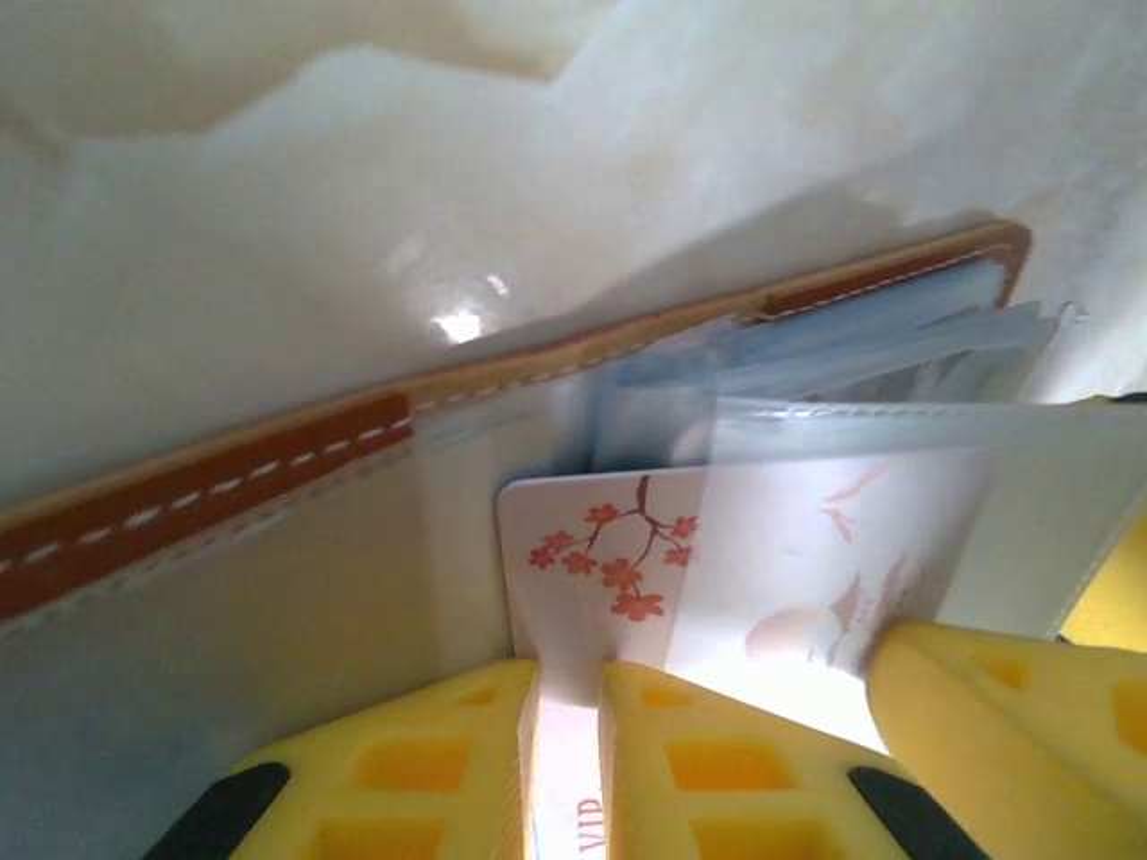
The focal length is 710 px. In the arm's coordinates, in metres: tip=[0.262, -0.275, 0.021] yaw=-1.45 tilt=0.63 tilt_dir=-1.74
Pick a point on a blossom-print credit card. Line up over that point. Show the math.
Blossom-print credit card: pixel (619, 556)
Where the gripper would land: (567, 693)
Gap right in the picture ≈ 0.006 m
Gap up in the picture ≈ 0.023 m
Picture right, in the arm's axes = (cos(yaw), sin(yaw)) = (cos(-1.45), sin(-1.45)) = (0.121, -0.993)
Picture up, in the arm's axes = (-sin(yaw), cos(yaw)) = (0.993, 0.121)
Move = gap right * picture right + gap up * picture up = 0.006 * (0.121, -0.993) + 0.023 * (0.993, 0.121) = (0.024, -0.003) m
New position = tip + move = (0.262, -0.275) + (0.024, -0.003) = (0.286, -0.278) m
Length of the move = sqrt(0.024^2 + (-0.003)^2) = 0.024 m
Lined up before the move (within 0.02 m)? 0.024 >= 0.02, so no
